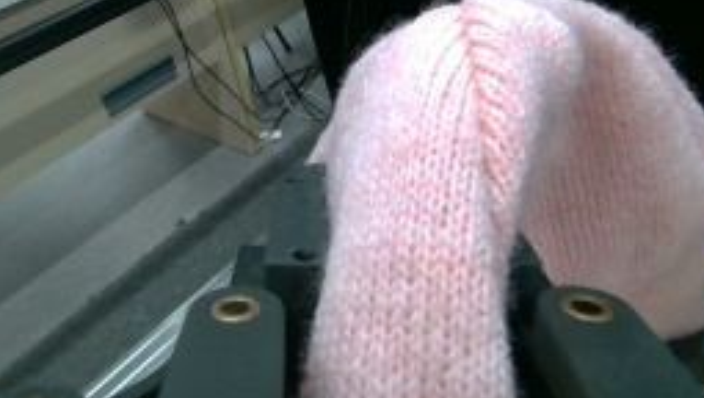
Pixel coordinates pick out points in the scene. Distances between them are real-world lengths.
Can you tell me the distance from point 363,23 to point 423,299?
142.3 centimetres

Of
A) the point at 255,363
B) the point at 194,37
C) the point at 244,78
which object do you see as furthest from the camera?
the point at 244,78

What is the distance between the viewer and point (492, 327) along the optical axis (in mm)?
73

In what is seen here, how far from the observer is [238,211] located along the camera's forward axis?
157.5 centimetres

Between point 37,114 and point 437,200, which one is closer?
point 437,200

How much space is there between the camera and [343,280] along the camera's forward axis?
0.07 metres

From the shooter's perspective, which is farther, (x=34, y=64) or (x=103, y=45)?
(x=103, y=45)

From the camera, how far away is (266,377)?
0.204 feet

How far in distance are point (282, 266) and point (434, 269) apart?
0.070 feet

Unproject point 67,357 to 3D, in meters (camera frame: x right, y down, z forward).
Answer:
(-0.617, 0.344, 1.270)

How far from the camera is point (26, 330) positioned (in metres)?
1.34

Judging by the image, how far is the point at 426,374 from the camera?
0.07m

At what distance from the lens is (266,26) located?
1.67m

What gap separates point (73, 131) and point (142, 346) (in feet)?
1.66

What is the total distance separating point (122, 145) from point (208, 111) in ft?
1.15

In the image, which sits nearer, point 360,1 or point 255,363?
point 255,363

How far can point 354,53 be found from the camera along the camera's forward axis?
1.50 m

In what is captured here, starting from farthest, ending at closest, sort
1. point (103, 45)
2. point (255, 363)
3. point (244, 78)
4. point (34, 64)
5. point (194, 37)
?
point (244, 78)
point (194, 37)
point (103, 45)
point (34, 64)
point (255, 363)

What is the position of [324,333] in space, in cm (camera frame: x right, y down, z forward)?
(-0.3, 1.6, 7.4)

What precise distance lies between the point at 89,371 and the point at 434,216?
134.4 centimetres

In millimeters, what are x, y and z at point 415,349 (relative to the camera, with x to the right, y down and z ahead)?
(7, 17, 71)

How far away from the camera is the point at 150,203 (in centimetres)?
164.7
